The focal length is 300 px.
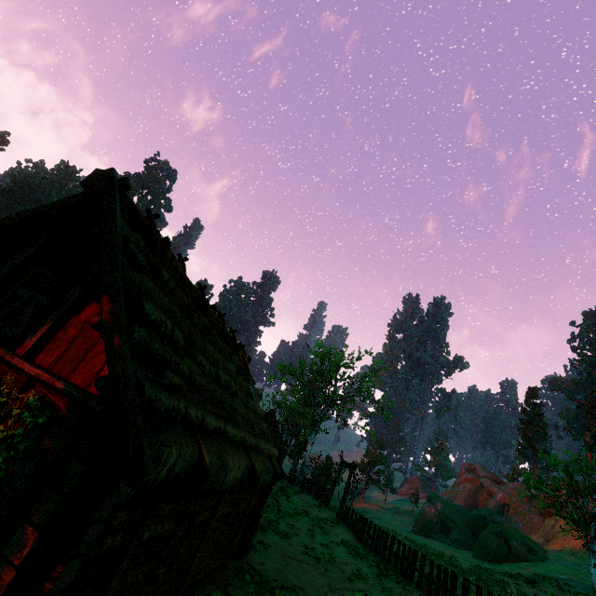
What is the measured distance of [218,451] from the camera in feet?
22.8

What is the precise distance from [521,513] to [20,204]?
9880cm

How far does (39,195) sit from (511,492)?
10096 cm

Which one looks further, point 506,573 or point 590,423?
point 590,423

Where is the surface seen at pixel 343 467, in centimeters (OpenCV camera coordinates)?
(381, 1435, 2516)

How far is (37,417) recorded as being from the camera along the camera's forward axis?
432 cm

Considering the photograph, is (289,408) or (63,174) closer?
(289,408)

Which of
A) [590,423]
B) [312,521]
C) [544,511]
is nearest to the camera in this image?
[312,521]

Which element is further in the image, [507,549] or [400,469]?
[400,469]

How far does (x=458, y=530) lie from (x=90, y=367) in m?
45.1

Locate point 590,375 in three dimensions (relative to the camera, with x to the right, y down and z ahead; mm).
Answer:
(58938, 15648, 59969)

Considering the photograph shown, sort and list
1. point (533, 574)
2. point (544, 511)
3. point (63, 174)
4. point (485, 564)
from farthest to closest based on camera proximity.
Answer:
point (63, 174), point (544, 511), point (485, 564), point (533, 574)

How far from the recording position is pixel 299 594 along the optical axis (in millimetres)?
11422

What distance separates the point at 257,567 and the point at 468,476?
52684mm

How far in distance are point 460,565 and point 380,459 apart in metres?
35.5

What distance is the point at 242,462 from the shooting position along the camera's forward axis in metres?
8.49

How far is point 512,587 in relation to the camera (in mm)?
16938

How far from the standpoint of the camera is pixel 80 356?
5340 mm

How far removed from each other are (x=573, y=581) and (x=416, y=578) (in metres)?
21.7

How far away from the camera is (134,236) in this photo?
267 inches

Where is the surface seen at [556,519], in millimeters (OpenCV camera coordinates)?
(31381, 26858, 36188)

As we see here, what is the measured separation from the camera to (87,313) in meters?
5.82

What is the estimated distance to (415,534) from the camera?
36.5 meters
